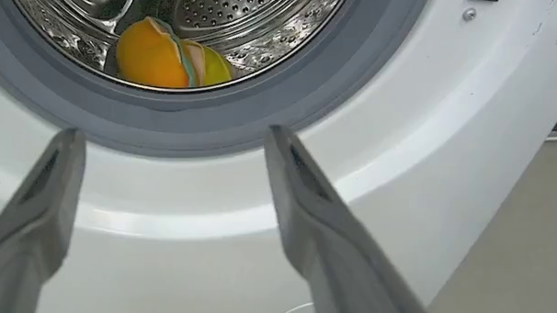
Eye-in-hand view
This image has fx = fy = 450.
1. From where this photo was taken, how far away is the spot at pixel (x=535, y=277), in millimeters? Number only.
814
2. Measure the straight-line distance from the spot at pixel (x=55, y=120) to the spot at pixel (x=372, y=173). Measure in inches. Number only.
10.6
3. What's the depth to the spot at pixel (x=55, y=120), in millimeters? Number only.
328
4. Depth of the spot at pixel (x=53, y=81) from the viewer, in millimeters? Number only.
332
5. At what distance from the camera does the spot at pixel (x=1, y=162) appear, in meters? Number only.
0.344
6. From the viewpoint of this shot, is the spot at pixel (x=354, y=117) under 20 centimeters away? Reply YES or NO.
NO
